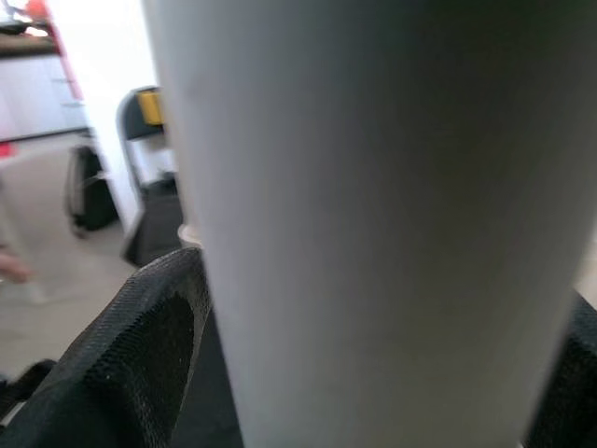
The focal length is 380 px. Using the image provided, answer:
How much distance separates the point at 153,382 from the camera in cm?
6.4

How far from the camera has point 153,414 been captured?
6.4 cm

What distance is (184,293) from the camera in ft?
0.240

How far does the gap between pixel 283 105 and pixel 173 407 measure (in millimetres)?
59

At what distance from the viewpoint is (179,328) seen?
7.2 cm

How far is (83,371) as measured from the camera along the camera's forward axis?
0.182ft

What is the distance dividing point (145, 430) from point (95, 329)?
1.9 centimetres

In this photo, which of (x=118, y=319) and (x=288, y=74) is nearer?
(x=288, y=74)

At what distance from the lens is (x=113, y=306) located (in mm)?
67

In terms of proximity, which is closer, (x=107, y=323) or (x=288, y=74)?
(x=288, y=74)

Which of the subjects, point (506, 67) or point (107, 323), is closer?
point (506, 67)

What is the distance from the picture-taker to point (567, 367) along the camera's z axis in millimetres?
59

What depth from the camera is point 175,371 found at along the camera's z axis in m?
0.071

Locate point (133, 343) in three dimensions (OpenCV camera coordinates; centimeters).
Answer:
(-2.6, 2.0, 6.0)

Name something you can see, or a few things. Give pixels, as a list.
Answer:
- leg (373, 215)

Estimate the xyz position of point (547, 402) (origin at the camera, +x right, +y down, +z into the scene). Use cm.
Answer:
(4.1, 3.0, 6.4)
